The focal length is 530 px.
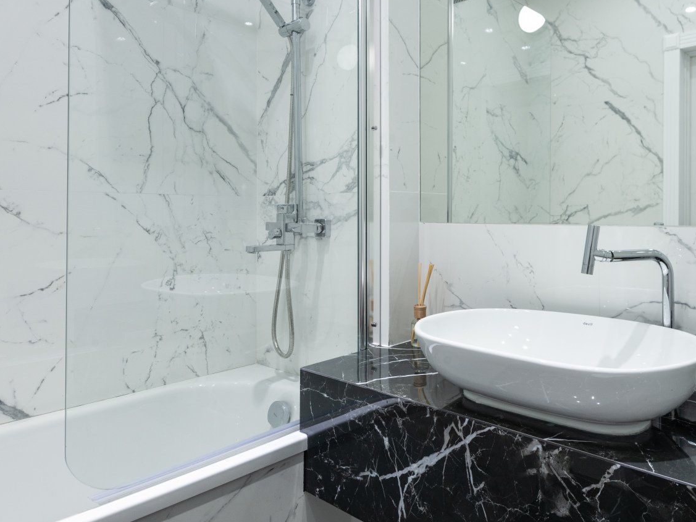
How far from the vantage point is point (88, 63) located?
136cm

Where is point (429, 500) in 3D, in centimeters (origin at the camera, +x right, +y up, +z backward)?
(18, -50, -113)

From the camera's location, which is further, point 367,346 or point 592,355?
point 367,346

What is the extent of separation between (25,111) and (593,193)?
5.59ft

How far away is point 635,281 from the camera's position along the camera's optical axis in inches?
48.4

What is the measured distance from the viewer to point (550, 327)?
131cm

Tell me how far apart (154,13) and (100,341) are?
793 mm

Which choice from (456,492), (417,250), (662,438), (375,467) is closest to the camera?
(662,438)

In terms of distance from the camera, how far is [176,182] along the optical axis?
143 centimetres

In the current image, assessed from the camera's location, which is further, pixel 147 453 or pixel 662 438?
pixel 147 453

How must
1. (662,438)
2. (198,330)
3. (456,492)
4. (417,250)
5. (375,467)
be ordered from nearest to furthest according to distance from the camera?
1. (662,438)
2. (456,492)
3. (375,467)
4. (198,330)
5. (417,250)

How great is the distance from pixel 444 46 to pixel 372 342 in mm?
1006

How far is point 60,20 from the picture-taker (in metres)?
1.82

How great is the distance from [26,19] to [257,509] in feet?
5.22

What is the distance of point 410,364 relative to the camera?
1.48 meters

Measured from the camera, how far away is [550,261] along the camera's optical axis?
1.42 m

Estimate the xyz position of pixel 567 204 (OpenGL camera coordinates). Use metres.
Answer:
(0.61, 0.16, -1.40)

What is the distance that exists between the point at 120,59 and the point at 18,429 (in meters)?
1.14

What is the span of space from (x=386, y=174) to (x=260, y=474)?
907 mm

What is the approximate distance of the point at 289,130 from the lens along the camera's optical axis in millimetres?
1614

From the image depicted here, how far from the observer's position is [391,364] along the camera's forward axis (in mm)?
1498

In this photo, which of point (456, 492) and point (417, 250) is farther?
point (417, 250)

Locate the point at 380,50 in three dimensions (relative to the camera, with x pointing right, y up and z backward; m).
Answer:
(0.11, 0.66, -1.65)
